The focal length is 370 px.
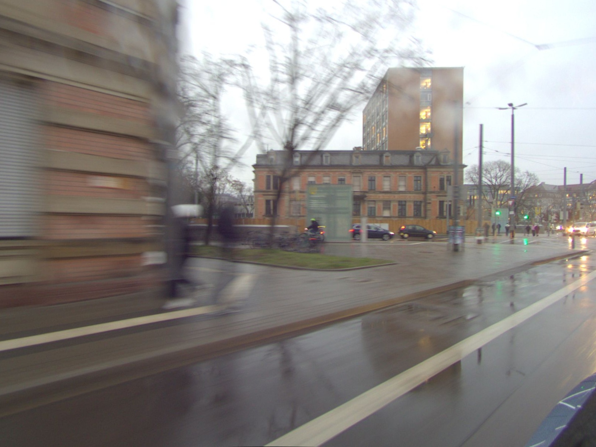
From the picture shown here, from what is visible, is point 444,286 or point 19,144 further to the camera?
point 444,286

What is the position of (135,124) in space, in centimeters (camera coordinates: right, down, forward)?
(-290, -169, 640)

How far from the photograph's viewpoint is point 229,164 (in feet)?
57.6

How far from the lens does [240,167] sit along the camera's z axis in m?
19.9

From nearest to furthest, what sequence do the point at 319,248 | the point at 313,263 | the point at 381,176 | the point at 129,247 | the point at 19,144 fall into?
the point at 19,144
the point at 129,247
the point at 313,263
the point at 319,248
the point at 381,176

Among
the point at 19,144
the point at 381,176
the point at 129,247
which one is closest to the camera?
the point at 19,144

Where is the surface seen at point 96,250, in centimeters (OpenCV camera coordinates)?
(-335, 42, 595)

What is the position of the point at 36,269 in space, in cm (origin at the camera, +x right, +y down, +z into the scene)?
(-407, 69, 551)

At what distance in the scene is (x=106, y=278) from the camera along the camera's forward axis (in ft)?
20.0

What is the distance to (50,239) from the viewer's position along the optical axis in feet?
18.1

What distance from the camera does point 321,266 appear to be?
1156cm

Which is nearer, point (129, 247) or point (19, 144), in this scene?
point (19, 144)

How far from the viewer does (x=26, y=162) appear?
5.51m

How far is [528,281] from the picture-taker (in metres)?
10.2

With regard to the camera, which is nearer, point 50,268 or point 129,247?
point 50,268

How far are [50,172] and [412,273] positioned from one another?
918cm

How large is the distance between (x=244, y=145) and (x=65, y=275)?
15316 mm

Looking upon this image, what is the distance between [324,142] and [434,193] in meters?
52.5

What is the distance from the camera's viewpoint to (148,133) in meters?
6.65

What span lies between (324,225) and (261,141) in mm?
13046

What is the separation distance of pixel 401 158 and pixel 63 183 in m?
64.8

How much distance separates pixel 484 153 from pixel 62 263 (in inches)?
1188

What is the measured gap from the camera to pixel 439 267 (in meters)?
12.5
